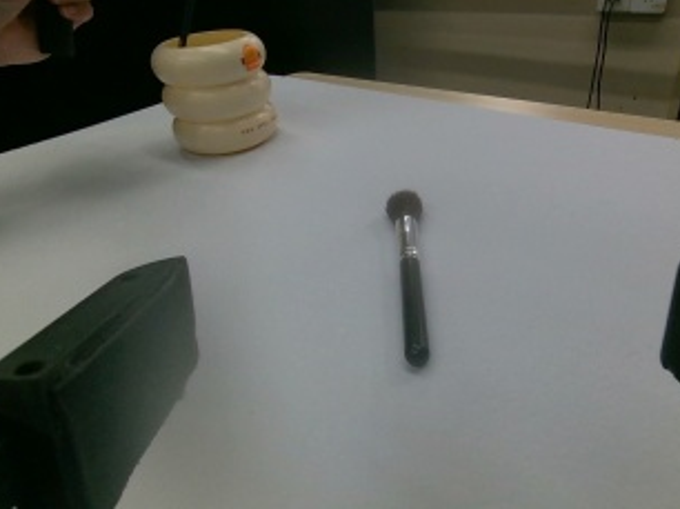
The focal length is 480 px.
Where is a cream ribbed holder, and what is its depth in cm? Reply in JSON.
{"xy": [216, 92], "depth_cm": 42.6}
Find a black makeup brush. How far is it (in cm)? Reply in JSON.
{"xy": [405, 207], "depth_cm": 32.1}
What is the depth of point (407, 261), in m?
0.276
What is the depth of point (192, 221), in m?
0.360
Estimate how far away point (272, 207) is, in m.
0.367
